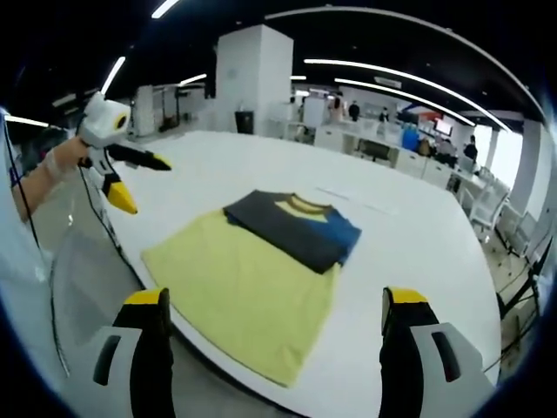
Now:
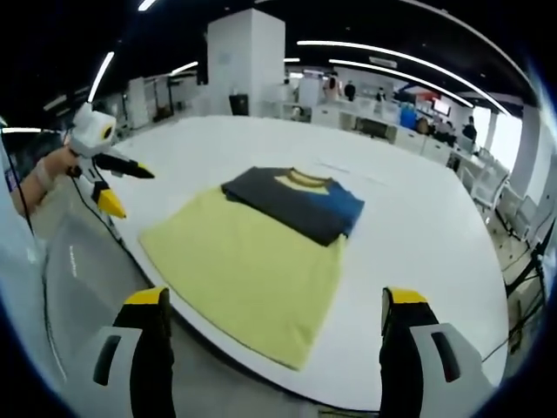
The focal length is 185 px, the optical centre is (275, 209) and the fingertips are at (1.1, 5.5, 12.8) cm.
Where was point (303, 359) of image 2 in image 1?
[293, 378]
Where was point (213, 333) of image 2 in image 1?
[209, 349]
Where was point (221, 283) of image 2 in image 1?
[219, 304]
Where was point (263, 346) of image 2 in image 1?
[256, 364]
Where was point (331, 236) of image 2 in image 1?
[326, 264]
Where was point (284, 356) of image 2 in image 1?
[275, 374]
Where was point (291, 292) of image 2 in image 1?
[286, 316]
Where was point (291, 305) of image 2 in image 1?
[284, 328]
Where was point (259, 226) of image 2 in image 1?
[258, 252]
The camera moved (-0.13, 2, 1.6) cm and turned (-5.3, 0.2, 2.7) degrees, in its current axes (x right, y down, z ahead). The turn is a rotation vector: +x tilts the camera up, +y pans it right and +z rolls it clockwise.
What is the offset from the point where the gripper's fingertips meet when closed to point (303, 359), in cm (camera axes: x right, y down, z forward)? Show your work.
Match in image 1: (293, 378)
Lens distortion: too large to triangulate
Depth by eye ≈ 16.5 cm
Right of the camera ≈ 3.5 cm
Down from the camera ≈ 18.1 cm
From the fingertips = (right, down, depth) - fingertips = (3.5, 18.1, 16.5) - (1.1, 5.5, 12.8) = (2.4, 12.6, 3.7) cm
Would closing now pinch that exact spot? no
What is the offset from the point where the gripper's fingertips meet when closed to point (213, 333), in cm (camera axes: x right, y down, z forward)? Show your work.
Match in image 1: (209, 349)
Lens distortion: too large to triangulate
Depth by eye ≈ 19.1 cm
Right of the camera ≈ -8.0 cm
Down from the camera ≈ 16.1 cm
From the fingertips = (right, down, depth) - fingertips = (-8.0, 16.1, 19.1) - (1.1, 5.5, 12.8) = (-9.1, 10.6, 6.3) cm
Would closing now pinch that exact spot? no
